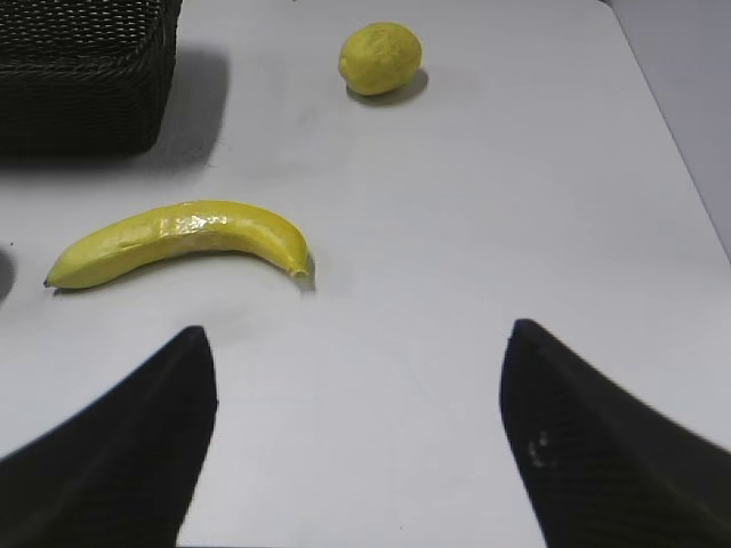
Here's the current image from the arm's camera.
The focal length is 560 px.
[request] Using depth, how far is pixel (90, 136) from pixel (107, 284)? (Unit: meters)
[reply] 0.144 m
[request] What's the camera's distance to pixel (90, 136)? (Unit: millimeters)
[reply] 487 mm
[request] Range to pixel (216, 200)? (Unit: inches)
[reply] 17.9 in
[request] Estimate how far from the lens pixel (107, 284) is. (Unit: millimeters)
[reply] 429 mm
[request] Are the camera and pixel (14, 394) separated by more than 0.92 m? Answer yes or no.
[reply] no
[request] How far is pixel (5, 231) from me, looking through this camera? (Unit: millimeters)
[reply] 473 mm
